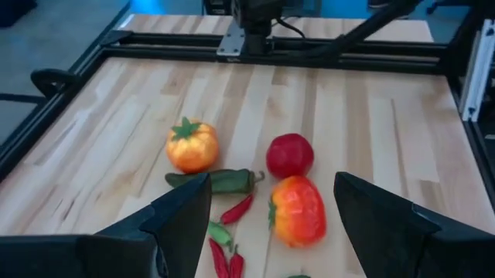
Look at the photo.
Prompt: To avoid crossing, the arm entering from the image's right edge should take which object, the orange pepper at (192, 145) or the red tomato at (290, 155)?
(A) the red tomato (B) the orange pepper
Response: A

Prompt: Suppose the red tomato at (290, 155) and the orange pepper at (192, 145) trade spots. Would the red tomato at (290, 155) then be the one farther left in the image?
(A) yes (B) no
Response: A

